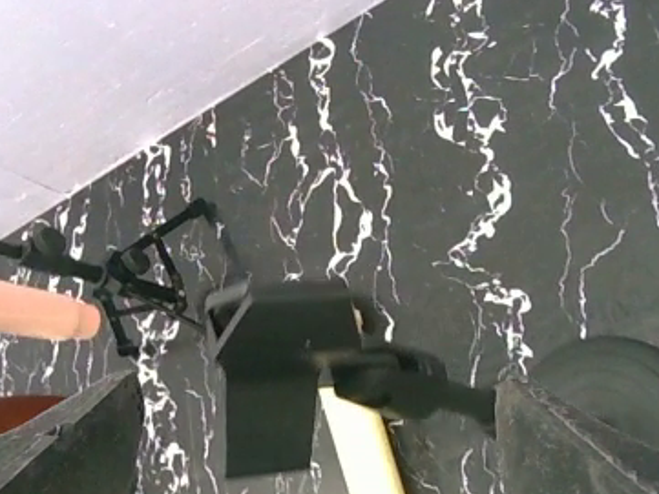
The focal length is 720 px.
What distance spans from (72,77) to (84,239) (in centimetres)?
19.3

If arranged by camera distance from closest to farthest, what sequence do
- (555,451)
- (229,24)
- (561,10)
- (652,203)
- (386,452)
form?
(555,451)
(652,203)
(386,452)
(561,10)
(229,24)

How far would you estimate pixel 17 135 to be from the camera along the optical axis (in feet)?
2.350

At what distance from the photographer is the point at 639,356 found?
0.375 metres

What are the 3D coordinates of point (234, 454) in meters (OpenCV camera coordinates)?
(-0.026, 0.057, 0.193)

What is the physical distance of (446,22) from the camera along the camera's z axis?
21.30 inches

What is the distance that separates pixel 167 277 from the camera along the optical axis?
629 mm

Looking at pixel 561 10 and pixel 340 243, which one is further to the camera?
pixel 340 243

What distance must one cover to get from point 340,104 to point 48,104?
0.288m

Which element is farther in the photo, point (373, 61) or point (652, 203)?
point (373, 61)

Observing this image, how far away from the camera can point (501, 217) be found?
0.465 m

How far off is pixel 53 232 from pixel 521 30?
1.159 ft

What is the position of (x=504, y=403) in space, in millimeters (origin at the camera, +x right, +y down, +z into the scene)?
(34, 31, 140)

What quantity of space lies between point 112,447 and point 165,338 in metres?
0.526

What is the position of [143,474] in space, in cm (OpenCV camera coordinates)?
(-16.1, 19.7, 60.4)

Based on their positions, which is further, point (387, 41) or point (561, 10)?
point (387, 41)

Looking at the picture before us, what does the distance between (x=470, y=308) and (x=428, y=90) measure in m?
0.171

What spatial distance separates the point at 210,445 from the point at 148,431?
8.3cm

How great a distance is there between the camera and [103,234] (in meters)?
0.750

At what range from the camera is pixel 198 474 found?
0.567 meters

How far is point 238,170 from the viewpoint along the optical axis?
0.642m

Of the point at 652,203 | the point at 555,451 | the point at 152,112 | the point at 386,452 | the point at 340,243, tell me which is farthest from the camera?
the point at 152,112

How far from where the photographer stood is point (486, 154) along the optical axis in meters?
0.486
